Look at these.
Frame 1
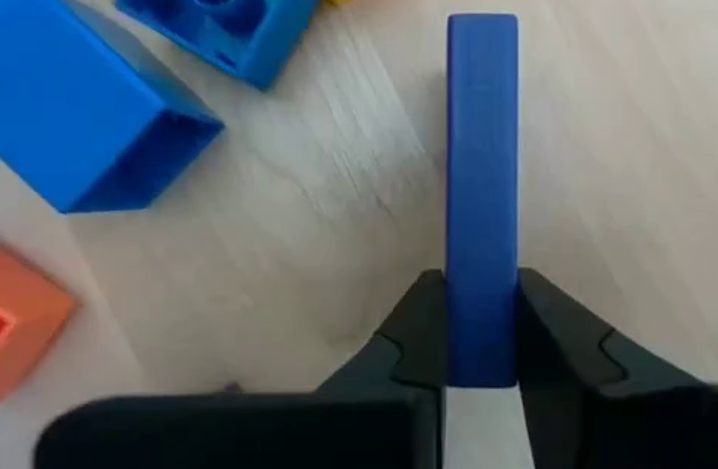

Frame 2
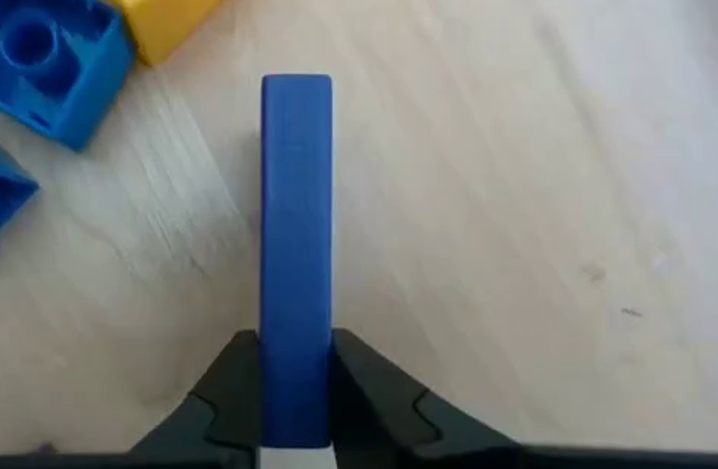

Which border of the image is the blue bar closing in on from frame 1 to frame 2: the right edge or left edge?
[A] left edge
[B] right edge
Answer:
A
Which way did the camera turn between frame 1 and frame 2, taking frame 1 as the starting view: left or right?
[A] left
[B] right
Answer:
B
